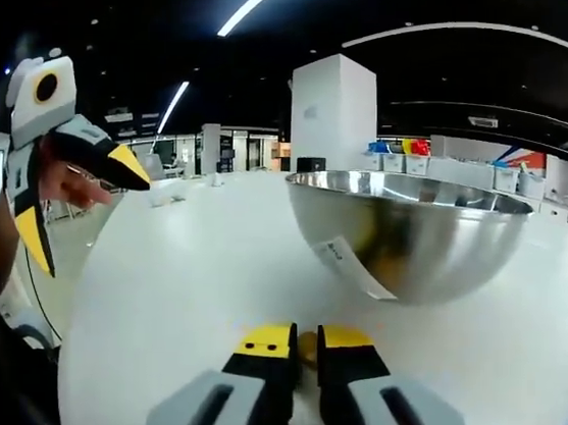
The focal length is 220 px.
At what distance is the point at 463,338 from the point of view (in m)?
0.087

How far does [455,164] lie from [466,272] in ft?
4.621

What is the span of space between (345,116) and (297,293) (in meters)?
3.066

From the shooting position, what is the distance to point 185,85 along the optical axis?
3637 mm

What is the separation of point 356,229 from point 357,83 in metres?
3.590

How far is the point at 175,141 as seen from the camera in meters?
5.980

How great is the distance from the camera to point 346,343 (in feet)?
0.258

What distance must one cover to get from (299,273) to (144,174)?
165 mm

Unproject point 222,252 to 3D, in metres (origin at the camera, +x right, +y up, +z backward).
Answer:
(-0.073, -0.046, -0.245)

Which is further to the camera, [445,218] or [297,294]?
[297,294]

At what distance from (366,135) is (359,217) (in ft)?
11.441

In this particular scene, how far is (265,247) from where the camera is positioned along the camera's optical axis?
0.259 m

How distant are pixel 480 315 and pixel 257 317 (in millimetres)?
177

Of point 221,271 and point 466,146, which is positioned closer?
point 221,271

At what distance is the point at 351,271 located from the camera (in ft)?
0.346

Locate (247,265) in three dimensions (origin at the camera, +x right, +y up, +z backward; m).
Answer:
(-0.038, -0.054, -0.215)

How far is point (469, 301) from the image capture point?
121mm

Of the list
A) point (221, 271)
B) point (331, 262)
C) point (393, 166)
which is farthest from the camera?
point (393, 166)

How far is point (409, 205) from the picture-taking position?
0.221ft

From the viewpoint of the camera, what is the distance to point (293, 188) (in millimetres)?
118

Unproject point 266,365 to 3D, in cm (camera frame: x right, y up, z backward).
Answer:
(-0.8, -5.6, -6.4)

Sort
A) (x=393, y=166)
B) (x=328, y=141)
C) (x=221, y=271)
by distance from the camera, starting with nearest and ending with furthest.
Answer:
1. (x=221, y=271)
2. (x=393, y=166)
3. (x=328, y=141)

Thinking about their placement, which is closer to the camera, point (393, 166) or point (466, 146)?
point (393, 166)
